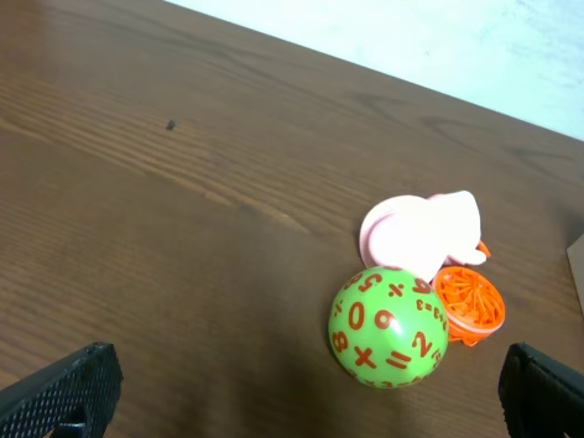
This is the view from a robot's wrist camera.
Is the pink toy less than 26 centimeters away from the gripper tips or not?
Yes
